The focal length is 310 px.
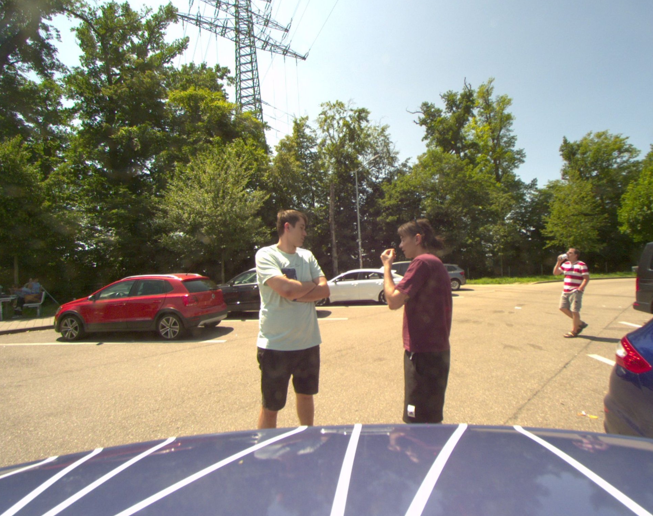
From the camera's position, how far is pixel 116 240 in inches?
871

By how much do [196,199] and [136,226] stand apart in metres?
6.97

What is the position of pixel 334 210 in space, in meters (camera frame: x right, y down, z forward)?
(0.99, -4.27, 28.02)

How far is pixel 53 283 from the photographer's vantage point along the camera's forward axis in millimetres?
20685

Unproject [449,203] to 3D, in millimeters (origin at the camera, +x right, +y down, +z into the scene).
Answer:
(10913, -4732, 26235)

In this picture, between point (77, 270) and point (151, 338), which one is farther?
point (77, 270)

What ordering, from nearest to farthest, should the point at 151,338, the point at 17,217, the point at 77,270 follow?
the point at 151,338, the point at 17,217, the point at 77,270

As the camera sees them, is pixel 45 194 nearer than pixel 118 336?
No

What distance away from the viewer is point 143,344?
7.66m

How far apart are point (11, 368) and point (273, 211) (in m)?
19.8

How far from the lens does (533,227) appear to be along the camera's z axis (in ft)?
108

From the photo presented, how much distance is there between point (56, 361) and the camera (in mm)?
6574

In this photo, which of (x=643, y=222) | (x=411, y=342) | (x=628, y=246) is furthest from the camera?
(x=628, y=246)

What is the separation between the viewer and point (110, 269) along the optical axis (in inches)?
844

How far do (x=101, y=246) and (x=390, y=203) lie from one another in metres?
21.0

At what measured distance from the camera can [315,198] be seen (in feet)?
97.1

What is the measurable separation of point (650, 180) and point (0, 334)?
38.4m

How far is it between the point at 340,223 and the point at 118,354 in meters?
22.1

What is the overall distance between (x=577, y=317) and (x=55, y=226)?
696 inches

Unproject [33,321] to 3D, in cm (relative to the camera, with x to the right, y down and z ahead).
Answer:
(-976, 219, 1162)

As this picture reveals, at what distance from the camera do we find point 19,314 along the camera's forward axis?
1201 cm

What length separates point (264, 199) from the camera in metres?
22.9

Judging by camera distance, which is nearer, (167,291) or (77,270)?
(167,291)
